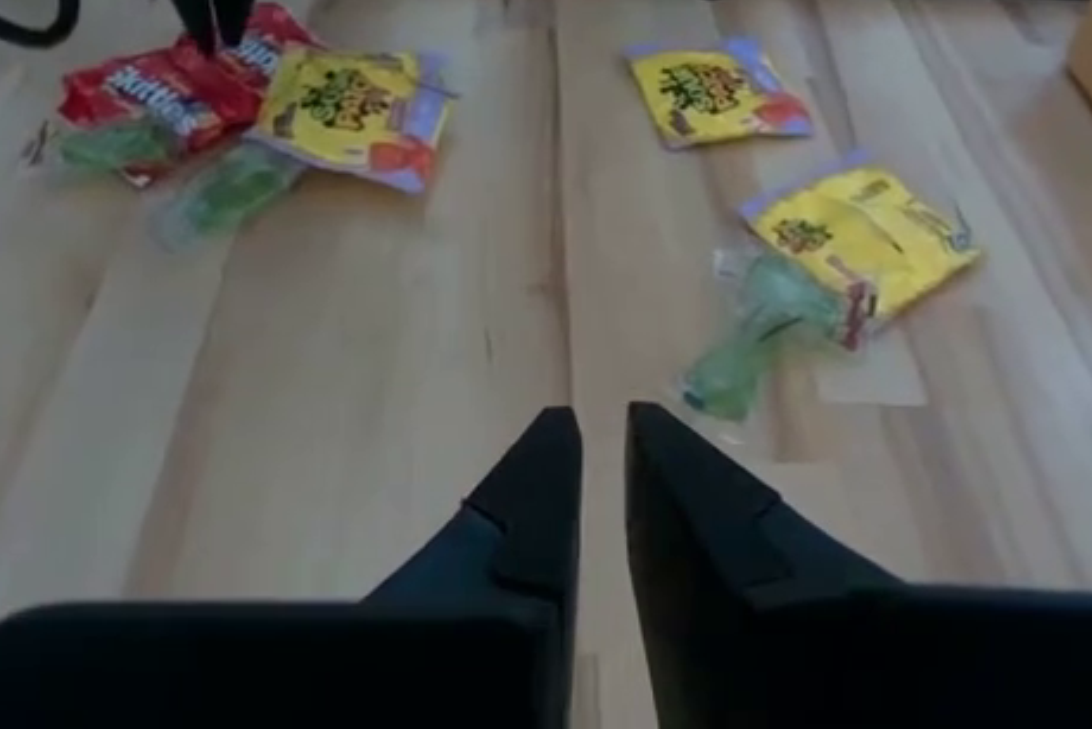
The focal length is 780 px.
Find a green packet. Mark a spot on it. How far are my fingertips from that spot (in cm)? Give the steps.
Where the fingertips would meet: at (584, 437), depth ≈ 10.9 cm
Green packet: at (245, 181), depth ≈ 33.7 cm
Forward = object depth - fingertip depth = 33.7 - 10.9 = 22.8 cm
Right of the fingertips ≈ -12.6 cm
Down from the fingertips ≈ -7.3 cm
Distance = √(forward² + right² + down²) = √(22.8² + (-12.6)² + (-7.3)²) = 27.1 cm
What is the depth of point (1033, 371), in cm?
29.9
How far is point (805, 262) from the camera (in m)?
0.320
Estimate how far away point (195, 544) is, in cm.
23.9
